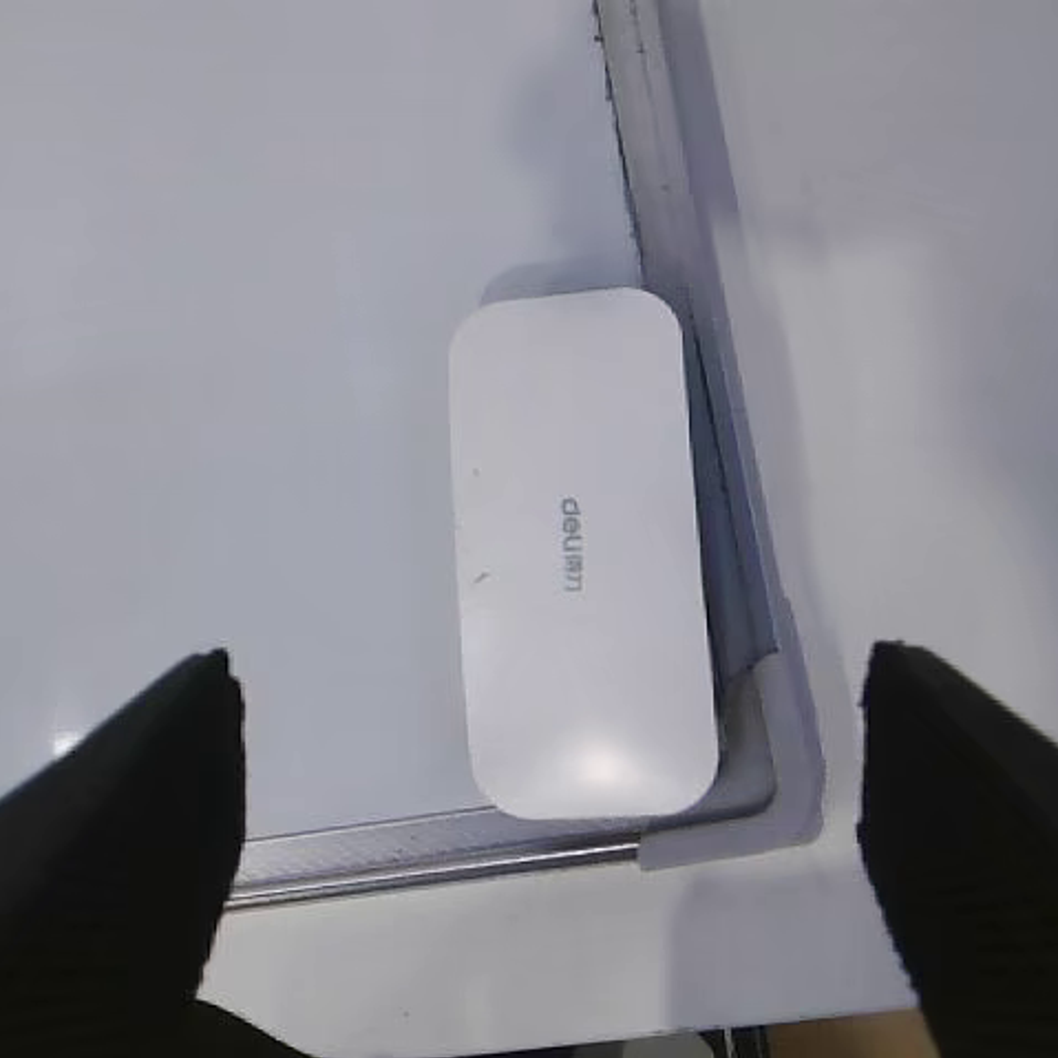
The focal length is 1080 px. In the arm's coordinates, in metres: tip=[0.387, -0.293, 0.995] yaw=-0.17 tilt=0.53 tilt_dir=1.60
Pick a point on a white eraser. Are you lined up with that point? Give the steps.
White eraser: pixel (573, 553)
Where the gripper would land: (605, 646)
Offset right in the picture ≈ -0.008 m
Offset up in the picture ≈ 0.023 m
Picture right, in the arm's axes = (cos(yaw), sin(yaw)) = (cos(-0.17), sin(-0.17)) = (0.986, -0.169)
Picture up, in the arm's axes = (-sin(yaw), cos(yaw)) = (0.169, 0.986)
Move = offset right × picture right + offset up × picture up = -0.008 × (0.986, -0.169) + 0.023 × (0.169, 0.986) = (-0.004, 0.024) m
New position = tip + move = (0.387, -0.293) + (-0.004, 0.024) = (0.383, -0.269) m
Distance to move = √((-0.004)² + 0.024²) = 0.024 m
Lined up (within 0.02 m)? 0.024 ≥ 0.02, so no
